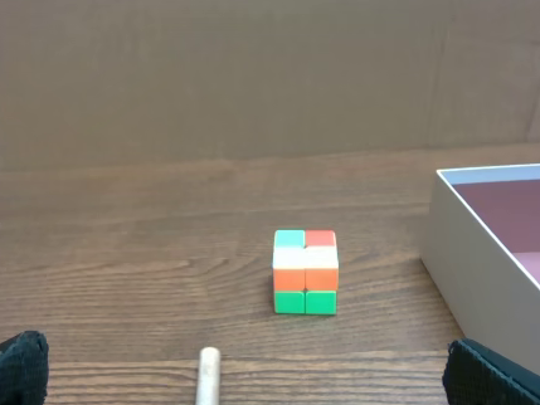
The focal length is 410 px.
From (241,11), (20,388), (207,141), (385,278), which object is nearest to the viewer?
(20,388)

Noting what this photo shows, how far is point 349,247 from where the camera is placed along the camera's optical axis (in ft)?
1.340

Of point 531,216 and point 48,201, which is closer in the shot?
point 531,216

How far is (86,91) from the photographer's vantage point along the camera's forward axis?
21.72 inches

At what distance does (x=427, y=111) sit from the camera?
0.582 meters

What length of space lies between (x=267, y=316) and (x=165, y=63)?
37.1 centimetres

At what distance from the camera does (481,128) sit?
0.598 meters

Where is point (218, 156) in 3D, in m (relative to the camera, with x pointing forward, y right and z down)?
(0.607, -0.077, -0.068)

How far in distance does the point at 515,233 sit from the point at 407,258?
9.7 cm

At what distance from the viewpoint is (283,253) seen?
0.320 m

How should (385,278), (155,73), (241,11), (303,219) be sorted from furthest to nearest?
(155,73)
(241,11)
(303,219)
(385,278)

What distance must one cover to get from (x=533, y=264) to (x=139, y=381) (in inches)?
13.62

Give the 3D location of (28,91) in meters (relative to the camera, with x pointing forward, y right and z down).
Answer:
(0.548, -0.334, -0.154)

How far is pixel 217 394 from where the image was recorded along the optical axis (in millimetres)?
256

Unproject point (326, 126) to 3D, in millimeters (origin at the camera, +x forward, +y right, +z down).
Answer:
(588, 80, -108)

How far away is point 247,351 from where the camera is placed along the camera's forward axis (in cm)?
29.9

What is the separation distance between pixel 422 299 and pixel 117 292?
0.867 feet

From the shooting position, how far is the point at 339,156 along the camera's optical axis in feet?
1.965

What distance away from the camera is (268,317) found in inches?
12.97

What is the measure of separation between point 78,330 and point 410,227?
0.333 meters

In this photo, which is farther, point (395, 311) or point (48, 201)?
point (48, 201)

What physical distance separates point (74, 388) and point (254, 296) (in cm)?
15.3

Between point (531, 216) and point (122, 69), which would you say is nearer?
point (531, 216)
